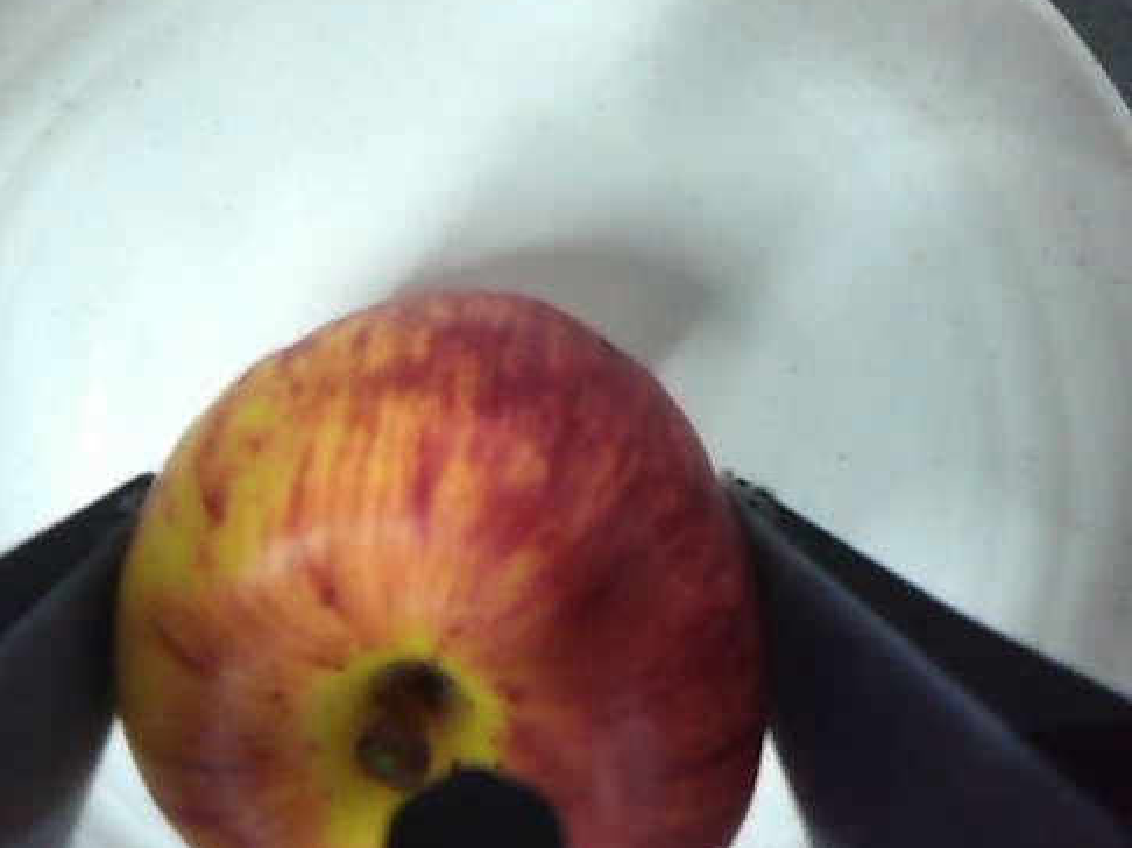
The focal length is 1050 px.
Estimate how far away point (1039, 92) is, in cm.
13.2
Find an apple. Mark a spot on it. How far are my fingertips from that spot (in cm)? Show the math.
Where the fingertips would meet: at (460, 502), depth ≈ 13.4 cm
Apple: at (439, 546), depth ≈ 8.8 cm
Ahead = object depth − fingertip depth = 8.8 − 13.4 = -4.6 cm
Right of the fingertips ≈ -0.2 cm
Down from the fingertips ≈ -0.5 cm
Straight-line distance = √(ahead² + right² + down²) = √((-4.6)² + (-0.2)² + (-0.5)²) = 4.6 cm
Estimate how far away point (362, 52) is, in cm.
14.9
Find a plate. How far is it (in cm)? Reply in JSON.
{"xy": [331, 33], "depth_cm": 14.8}
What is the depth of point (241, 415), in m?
0.10
